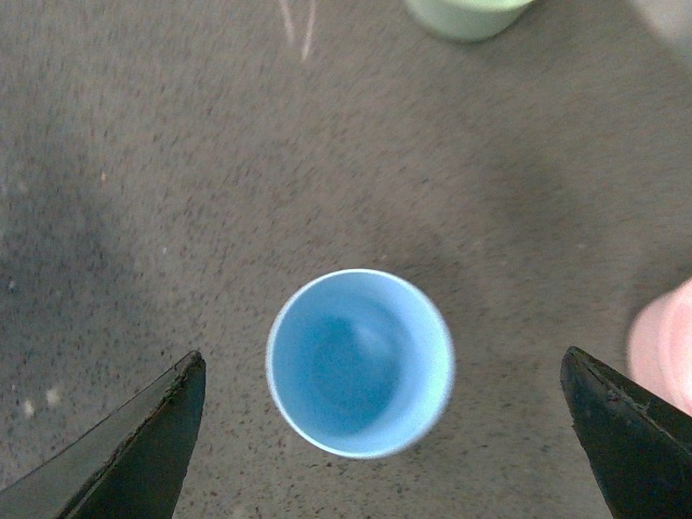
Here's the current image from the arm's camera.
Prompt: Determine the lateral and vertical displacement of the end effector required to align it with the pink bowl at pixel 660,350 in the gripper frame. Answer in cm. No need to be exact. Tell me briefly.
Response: Shift 19 centimeters to the right and 12 centimeters down.

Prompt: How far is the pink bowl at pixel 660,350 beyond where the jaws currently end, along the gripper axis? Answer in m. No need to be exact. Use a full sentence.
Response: The forward offset of the pink bowl at pixel 660,350 from the gripper's fingertips along the gripper's pointing direction is 0.14 meters.

